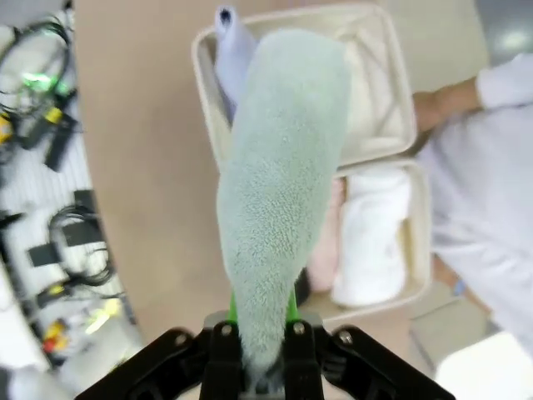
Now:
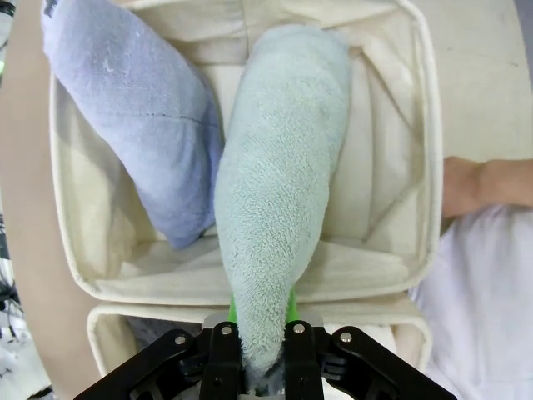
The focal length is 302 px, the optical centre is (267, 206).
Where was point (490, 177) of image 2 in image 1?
[444, 98]
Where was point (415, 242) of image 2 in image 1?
[403, 130]
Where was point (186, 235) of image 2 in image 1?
hidden
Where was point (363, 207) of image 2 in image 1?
[369, 124]
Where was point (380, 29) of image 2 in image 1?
[364, 24]
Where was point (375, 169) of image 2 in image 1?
[372, 101]
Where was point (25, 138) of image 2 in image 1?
[115, 120]
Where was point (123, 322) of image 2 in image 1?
hidden
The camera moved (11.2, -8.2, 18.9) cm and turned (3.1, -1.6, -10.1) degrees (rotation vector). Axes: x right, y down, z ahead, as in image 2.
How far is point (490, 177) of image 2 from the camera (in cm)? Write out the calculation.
In image 1: (444, 98)
Lens distortion: too large to triangulate
Depth by eye ≈ 29.2 cm
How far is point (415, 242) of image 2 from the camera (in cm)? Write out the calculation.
In image 1: (403, 130)
Lens distortion: too large to triangulate
Depth by eye ≈ 22.0 cm
